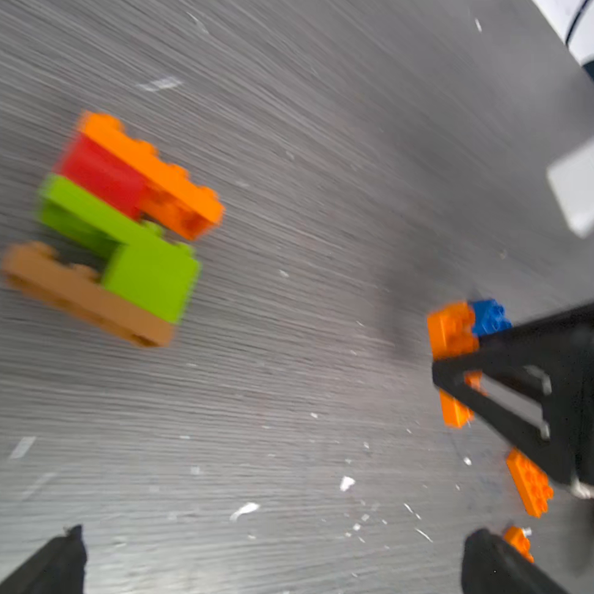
- How do I reposition the tool tip sideways and up or down so it's aimed at the lego build @ 121,230?
a. left: 5.7 centimeters, then up: 4.7 centimeters b. right: 5.7 centimeters, then down: 4.7 centimeters c. left: 5.7 centimeters, then down: 4.7 centimeters d. right: 5.7 centimeters, then up: 4.7 centimeters
- a.
- if the hand moves 4 centimeters straight ahead, does it still fall short of the lego build @ 121,230
a. No b. Yes
- b.
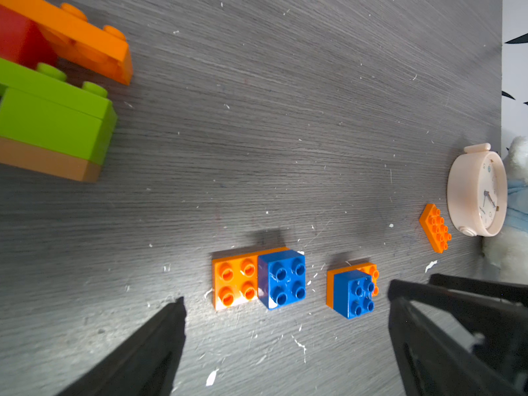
- if the hand moves 10 centimeters straight ahead, does it still fall short of the pale pink alarm clock
a. Yes b. No
- a.
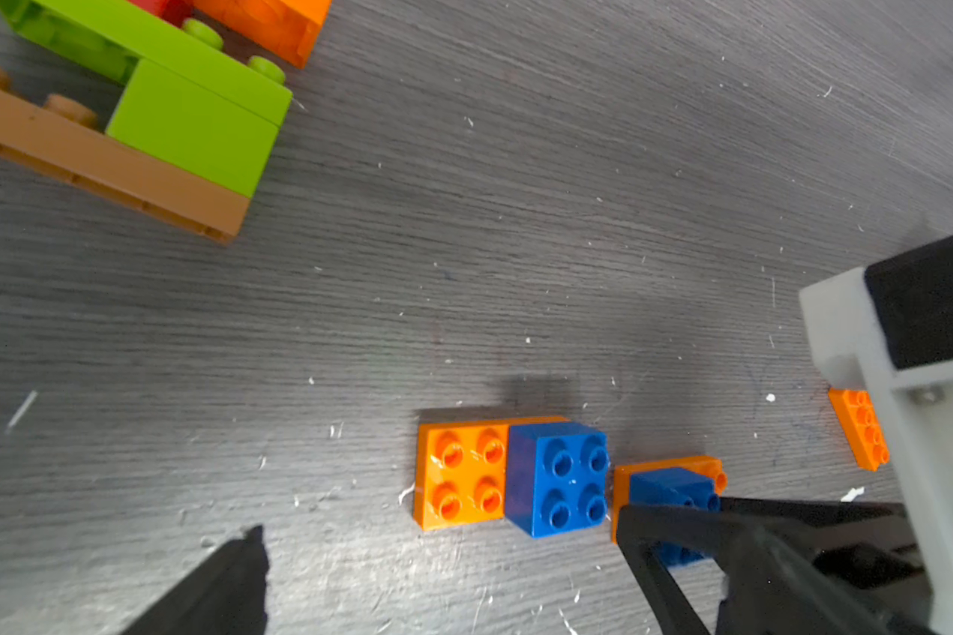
- if the hand moves 30 centimeters straight ahead, does it still fall short of the loose orange brick @ 857,429
a. No b. Yes
- a.
